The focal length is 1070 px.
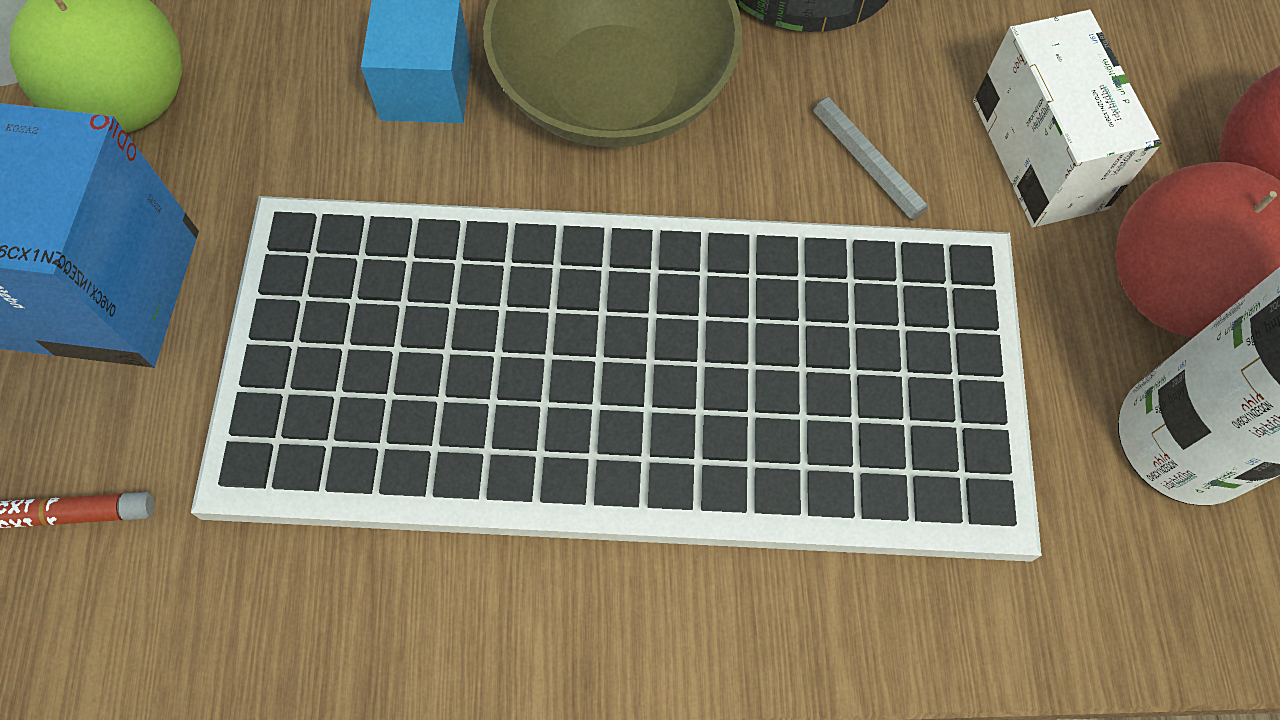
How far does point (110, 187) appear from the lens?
1.195ft

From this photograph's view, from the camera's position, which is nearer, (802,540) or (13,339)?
(802,540)

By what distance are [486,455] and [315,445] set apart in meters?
0.062

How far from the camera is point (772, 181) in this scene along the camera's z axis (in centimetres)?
44.7

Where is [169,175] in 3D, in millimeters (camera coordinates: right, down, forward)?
(-196, -77, 444)

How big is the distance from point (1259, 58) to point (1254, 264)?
15.9 cm

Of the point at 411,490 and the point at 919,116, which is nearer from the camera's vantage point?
the point at 411,490

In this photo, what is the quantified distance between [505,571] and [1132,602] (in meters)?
0.225

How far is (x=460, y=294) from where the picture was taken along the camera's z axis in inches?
15.98

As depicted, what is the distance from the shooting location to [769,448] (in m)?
0.384

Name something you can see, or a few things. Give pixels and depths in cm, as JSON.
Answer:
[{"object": "keyboard", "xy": [625, 380], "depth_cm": 39.3}, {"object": "block", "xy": [417, 60], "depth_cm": 42.5}]

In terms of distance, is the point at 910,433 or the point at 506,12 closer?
the point at 910,433

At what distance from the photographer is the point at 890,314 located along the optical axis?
405mm

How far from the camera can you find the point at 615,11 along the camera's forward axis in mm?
471

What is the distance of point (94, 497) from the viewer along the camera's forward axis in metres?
0.382

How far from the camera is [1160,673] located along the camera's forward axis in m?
0.372

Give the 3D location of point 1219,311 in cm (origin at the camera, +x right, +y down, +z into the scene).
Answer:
(20.7, -1.7, 38.0)

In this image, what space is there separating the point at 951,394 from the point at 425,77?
240mm
